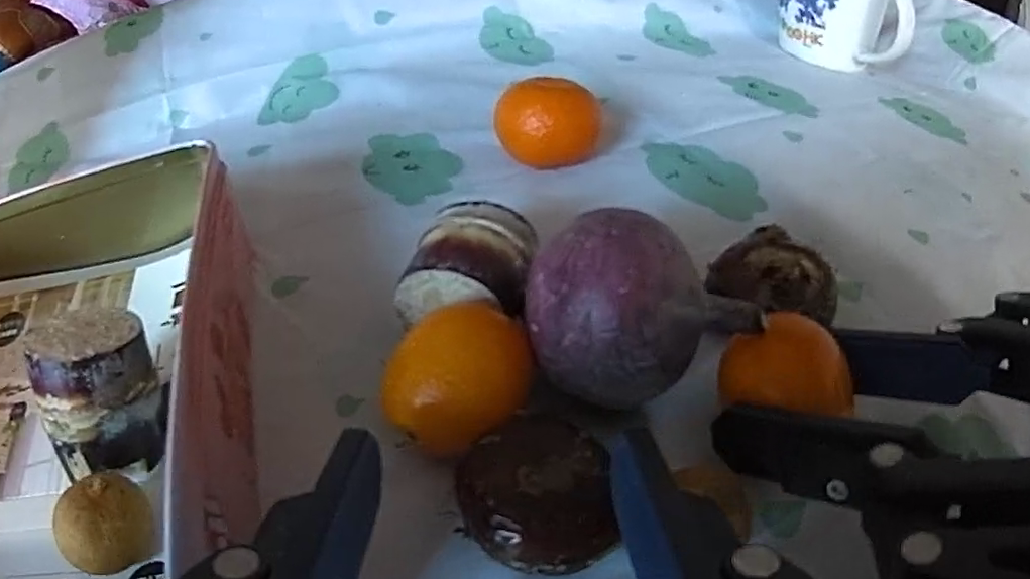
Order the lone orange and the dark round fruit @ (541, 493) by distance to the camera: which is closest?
the dark round fruit

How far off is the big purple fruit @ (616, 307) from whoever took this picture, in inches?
approximately 5.5 in

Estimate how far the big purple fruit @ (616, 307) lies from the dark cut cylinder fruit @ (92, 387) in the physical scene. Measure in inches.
approximately 5.2 in

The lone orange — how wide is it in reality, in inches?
approximately 1.9 in

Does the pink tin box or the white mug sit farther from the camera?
the white mug

